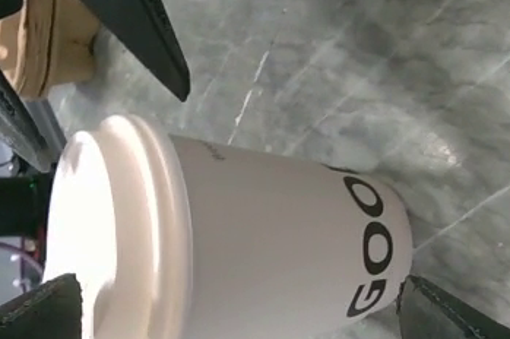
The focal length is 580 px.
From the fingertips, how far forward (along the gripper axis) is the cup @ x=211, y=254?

1.1 centimetres

